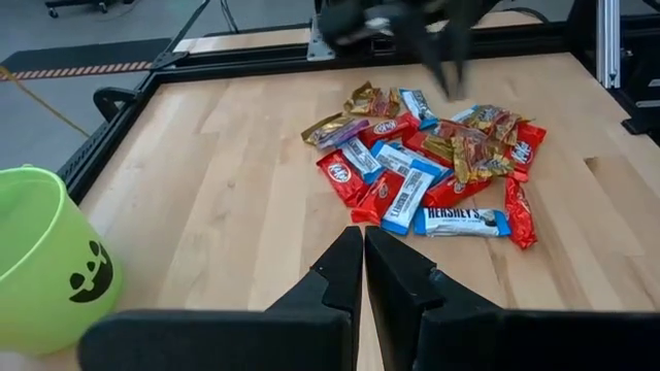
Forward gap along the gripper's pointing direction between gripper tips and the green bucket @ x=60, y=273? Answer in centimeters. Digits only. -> 13
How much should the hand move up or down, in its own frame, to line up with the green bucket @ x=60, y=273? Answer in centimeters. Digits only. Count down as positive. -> 10
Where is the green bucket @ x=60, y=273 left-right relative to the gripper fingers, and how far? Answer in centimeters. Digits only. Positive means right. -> -23
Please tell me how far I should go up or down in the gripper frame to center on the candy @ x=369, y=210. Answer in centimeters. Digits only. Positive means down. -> 9
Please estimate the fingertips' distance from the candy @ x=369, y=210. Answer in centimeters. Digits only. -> 25
